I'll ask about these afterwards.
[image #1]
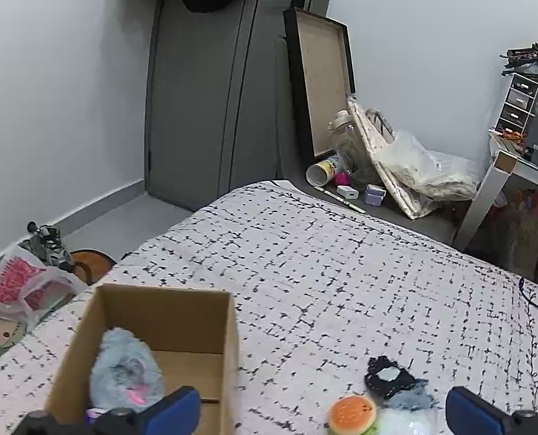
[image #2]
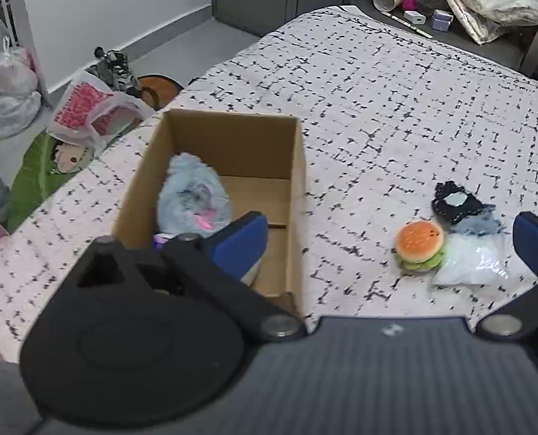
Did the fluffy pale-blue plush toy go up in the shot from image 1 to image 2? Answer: yes
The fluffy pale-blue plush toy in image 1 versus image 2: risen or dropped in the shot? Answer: dropped
